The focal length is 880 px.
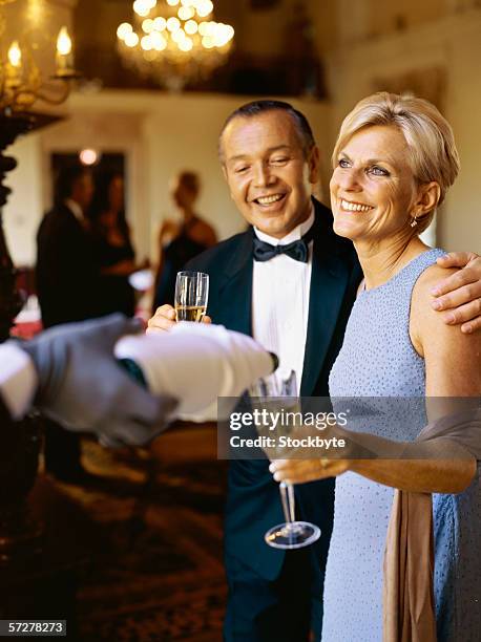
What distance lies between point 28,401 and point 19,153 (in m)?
12.8

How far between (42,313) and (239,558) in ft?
10.0

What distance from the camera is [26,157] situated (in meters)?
13.2

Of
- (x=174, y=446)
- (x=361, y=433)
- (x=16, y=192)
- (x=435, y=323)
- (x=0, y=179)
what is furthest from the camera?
(x=16, y=192)

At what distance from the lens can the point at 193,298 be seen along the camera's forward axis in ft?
6.26

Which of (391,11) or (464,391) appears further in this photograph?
(391,11)

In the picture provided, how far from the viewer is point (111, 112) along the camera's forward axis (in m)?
13.6

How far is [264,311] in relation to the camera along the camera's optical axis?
100 inches

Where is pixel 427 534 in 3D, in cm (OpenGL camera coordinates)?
(34, -39, -161)

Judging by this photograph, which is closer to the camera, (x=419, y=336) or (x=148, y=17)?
(x=419, y=336)

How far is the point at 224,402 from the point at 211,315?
4.35 ft

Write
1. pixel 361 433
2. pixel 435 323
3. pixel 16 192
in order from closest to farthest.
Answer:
1. pixel 361 433
2. pixel 435 323
3. pixel 16 192

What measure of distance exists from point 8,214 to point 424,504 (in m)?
12.1

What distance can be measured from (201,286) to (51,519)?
159 cm

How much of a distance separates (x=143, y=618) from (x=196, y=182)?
14.7ft

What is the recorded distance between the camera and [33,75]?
3.26 metres

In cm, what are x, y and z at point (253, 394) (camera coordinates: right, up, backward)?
(2, -12, -139)

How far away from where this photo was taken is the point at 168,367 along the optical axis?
3.13 feet

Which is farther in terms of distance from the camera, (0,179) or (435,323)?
(0,179)

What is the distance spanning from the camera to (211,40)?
11.1 metres

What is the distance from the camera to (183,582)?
4117mm

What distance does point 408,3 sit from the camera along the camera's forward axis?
527 inches

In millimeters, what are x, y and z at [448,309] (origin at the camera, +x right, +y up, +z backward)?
(379, 20, -1598)
